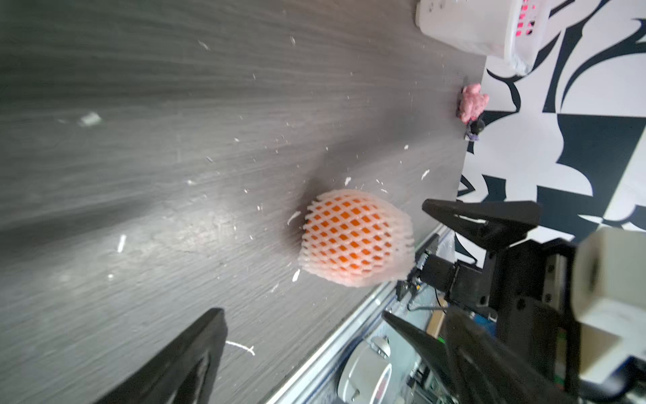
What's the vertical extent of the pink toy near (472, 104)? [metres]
Approx. 0.038 m
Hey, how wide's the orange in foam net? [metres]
Approx. 0.096 m
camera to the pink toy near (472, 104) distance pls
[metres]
Approx. 0.445 m
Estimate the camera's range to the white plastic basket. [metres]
Approx. 0.186 m
